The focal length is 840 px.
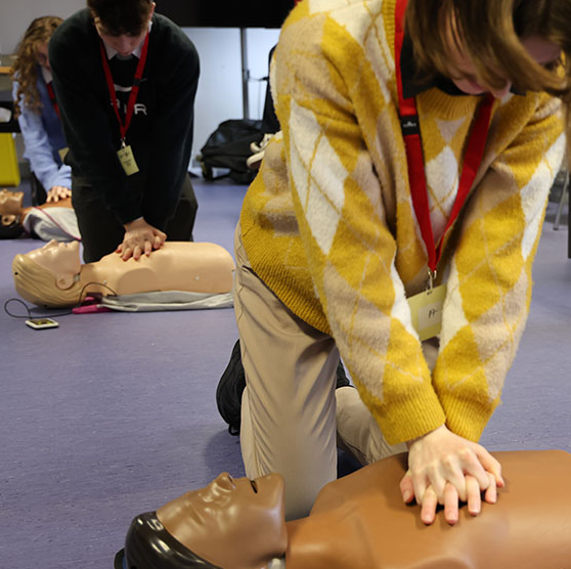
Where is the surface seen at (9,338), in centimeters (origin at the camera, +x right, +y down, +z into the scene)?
(-83, 16, 254)

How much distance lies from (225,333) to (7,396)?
726 millimetres

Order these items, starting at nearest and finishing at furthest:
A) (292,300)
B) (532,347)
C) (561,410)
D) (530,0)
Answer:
(530,0), (292,300), (561,410), (532,347)

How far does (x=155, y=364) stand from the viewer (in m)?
2.27

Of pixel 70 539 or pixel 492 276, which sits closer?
pixel 492 276

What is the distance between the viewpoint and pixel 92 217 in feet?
9.73

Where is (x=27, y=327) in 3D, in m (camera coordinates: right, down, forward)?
(-0.81, 0.14, 2.66)

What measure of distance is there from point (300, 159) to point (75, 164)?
7.07ft

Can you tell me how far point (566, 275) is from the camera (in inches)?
123

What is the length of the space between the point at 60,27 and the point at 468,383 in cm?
199

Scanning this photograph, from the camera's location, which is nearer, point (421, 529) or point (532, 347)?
point (421, 529)

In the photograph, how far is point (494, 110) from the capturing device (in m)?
1.10

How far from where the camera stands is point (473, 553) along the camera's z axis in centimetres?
100

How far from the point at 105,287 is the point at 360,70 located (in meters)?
1.96

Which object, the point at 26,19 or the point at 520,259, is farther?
the point at 26,19

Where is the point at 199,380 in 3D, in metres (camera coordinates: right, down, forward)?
(-0.22, 0.24, 2.14)

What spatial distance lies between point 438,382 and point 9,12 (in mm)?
6356

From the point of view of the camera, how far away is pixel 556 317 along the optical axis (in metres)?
2.58

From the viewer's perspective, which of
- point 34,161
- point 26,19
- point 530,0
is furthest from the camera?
point 26,19

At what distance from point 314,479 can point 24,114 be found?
3.63 metres

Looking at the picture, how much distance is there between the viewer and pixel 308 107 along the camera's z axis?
1.03 metres

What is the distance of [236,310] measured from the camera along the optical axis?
1.49 metres

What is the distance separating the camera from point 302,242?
1244 millimetres
